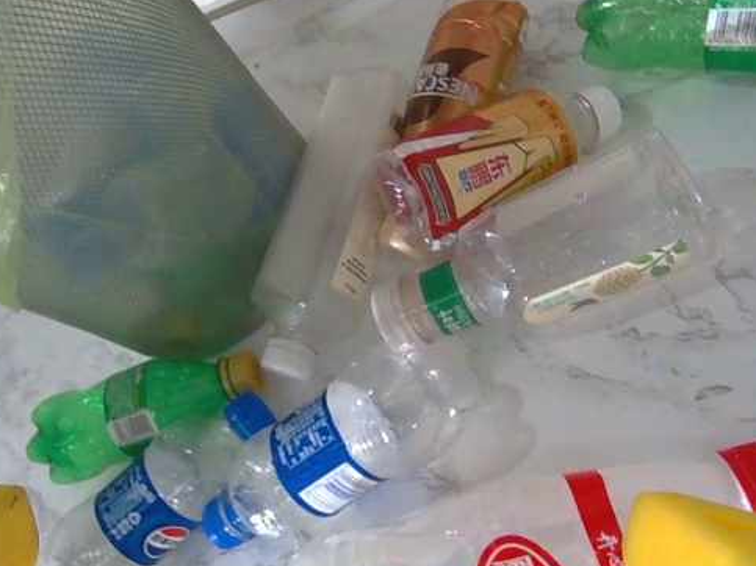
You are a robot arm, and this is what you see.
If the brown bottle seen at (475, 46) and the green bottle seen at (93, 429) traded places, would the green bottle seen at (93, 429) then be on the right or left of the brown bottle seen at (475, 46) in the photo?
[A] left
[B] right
[B]
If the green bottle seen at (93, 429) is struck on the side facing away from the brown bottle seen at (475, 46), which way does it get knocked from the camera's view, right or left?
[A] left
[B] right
[B]
